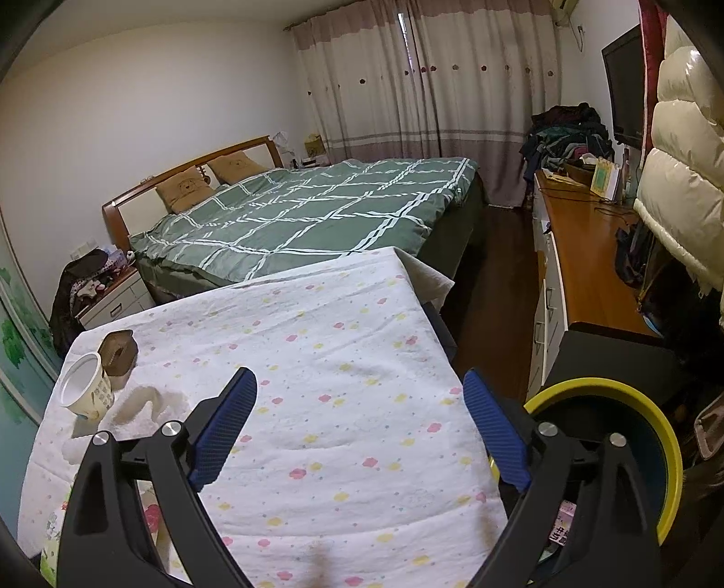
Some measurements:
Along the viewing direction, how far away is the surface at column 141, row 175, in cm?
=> 162.5 centimetres.
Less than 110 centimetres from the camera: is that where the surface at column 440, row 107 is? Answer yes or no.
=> No.
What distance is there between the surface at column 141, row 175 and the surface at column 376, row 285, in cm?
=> 247.4 centimetres.
